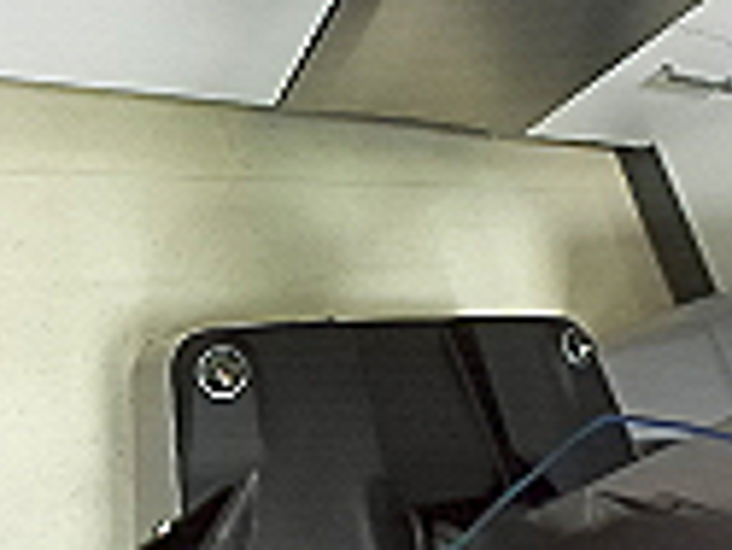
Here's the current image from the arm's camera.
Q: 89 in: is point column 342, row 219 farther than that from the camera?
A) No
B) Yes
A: A) No
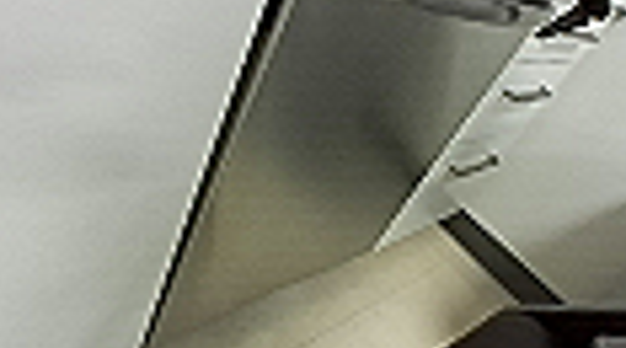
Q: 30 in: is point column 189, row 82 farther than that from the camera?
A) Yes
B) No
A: B) No
